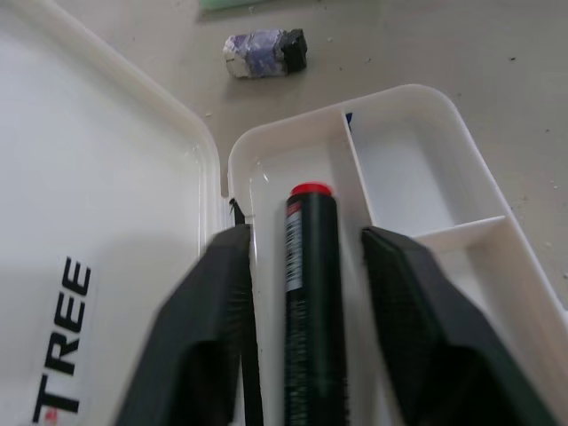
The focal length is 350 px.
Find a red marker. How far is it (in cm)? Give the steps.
Pixel: (313, 293)
Edges: (285, 304), (342, 304)
Size in the image = 342 - 285 = 57 px
Real size: about 1.8 cm
Depth = focal length * real size / size in the image = 350 * 1.8 / 57 = 11.1 cm
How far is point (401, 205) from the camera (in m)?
0.13
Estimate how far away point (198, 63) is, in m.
0.23
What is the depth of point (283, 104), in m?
0.18
